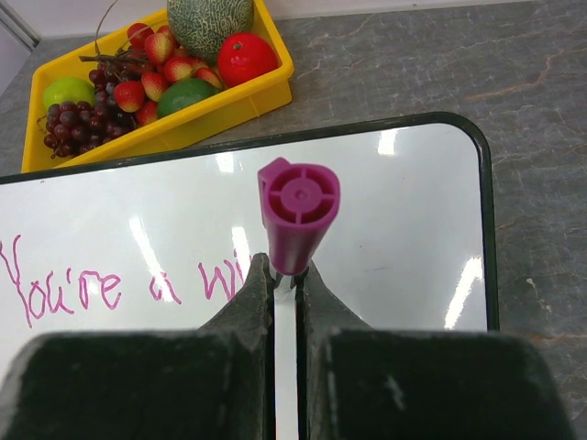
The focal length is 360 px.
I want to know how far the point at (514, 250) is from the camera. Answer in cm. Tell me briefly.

Roughly 32.6 cm from the viewpoint.

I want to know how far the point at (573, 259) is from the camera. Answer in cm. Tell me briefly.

Roughly 31.0 cm from the viewpoint.

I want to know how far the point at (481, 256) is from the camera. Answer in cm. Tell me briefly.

Roughly 18.0 cm from the viewpoint.

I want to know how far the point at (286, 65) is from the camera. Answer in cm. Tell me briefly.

Roughly 42.1 cm from the viewpoint.

